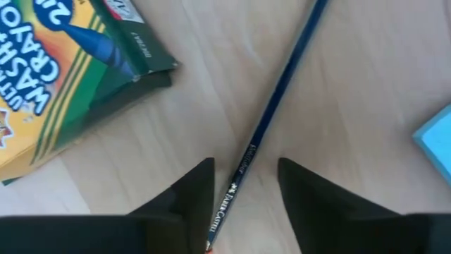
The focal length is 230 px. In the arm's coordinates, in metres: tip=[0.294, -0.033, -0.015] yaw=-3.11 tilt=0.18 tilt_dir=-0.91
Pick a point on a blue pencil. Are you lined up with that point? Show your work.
Blue pencil: at (282, 92)
Where the gripper would land: (248, 168)
Error right in the picture: about 0.014 m
Error up in the picture: about 0.037 m
Picture right, in the arm's axes = (cos(yaw), sin(yaw)) = (cos(-3.11), sin(-3.11)) = (-1.000, -0.032)
Picture up, in the arm's axes = (-sin(yaw), cos(yaw)) = (0.032, -1.000)
Move = error right * picture right + error up * picture up = 0.014 * (-1.000, -0.032) + 0.037 * (0.032, -1.000) = (-0.013, -0.037) m
Target = tip + move = (0.294, -0.033) + (-0.013, -0.037) = (0.281, -0.070) m
Distance to move = sqrt((-0.013)^2 + (-0.037)^2) = 0.039 m
Lined up (within 0.02 m)? 0.039 >= 0.02, so no
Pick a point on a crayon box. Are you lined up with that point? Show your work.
Crayon box: at (63, 77)
Where the gripper would land: (248, 168)
Error right in the picture: about -0.067 m
Error up in the picture: about 0.043 m
Picture right, in the arm's axes = (cos(yaw), sin(yaw)) = (cos(-3.11), sin(-3.11)) = (-1.000, -0.032)
Picture up, in the arm's axes = (-sin(yaw), cos(yaw)) = (0.032, -1.000)
Move = error right * picture right + error up * picture up = -0.067 * (-1.000, -0.032) + 0.043 * (0.032, -1.000) = (0.068, -0.041) m
Target = tip + move = (0.294, -0.033) + (0.068, -0.041) = (0.362, -0.074) m
Distance to move = sqrt(0.068^2 + (-0.041)^2) = 0.079 m
Lined up (within 0.02 m)? 0.079 >= 0.02, so no
